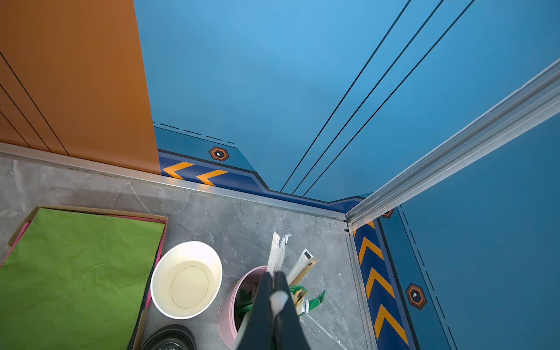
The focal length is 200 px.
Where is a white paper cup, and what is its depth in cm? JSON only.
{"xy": [185, 283], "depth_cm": 34.4}
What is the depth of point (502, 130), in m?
0.341
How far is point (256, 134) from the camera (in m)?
0.412
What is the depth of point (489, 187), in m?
0.361
